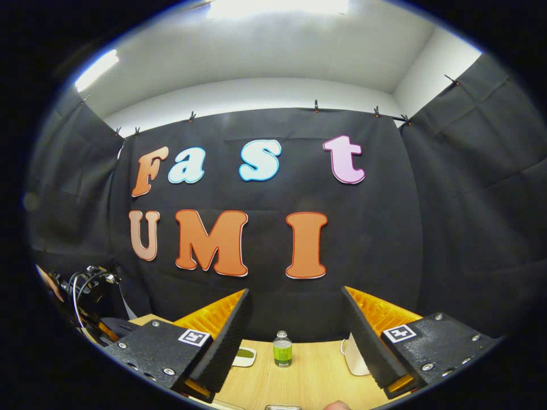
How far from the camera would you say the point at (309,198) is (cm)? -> 74.4 centimetres
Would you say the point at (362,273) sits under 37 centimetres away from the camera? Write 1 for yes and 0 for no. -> 0
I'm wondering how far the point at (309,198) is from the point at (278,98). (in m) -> 1.432 metres
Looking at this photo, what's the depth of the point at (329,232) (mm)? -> 694 millimetres
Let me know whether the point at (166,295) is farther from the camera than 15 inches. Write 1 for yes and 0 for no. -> 1
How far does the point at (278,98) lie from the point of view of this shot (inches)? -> 60.8 inches
